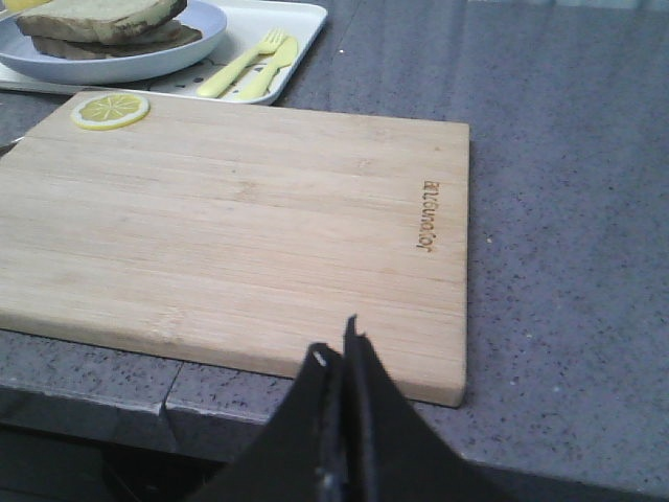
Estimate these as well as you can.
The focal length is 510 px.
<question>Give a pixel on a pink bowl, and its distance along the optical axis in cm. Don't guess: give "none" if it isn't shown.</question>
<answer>none</answer>
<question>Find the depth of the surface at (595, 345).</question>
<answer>26.3 cm</answer>
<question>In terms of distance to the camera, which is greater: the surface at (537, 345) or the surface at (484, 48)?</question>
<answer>The surface at (484, 48)</answer>
